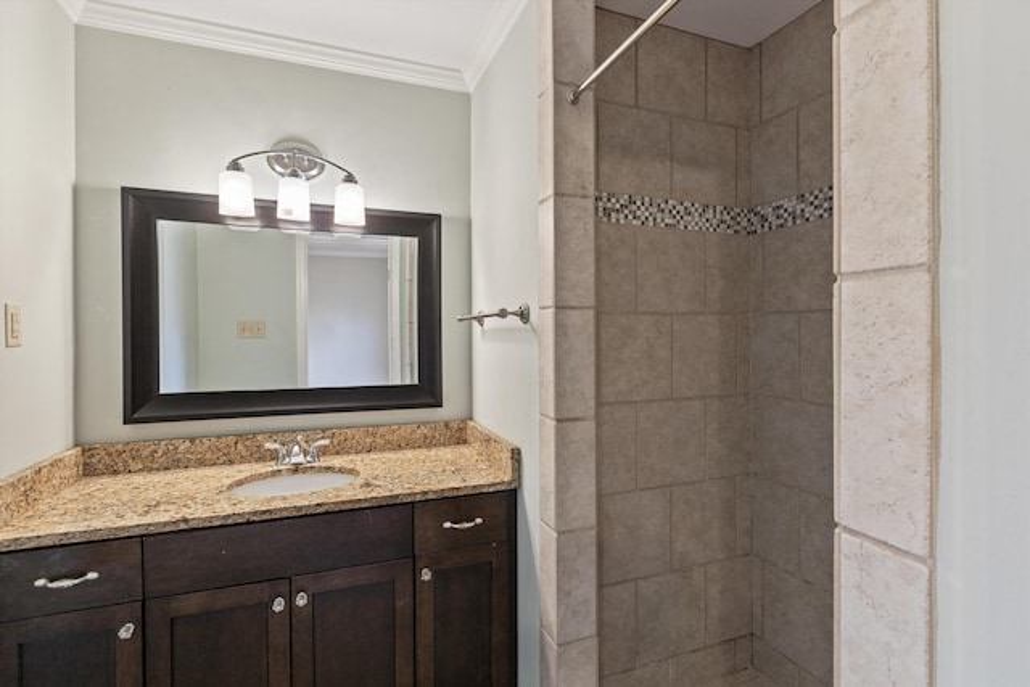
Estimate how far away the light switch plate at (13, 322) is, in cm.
144.9
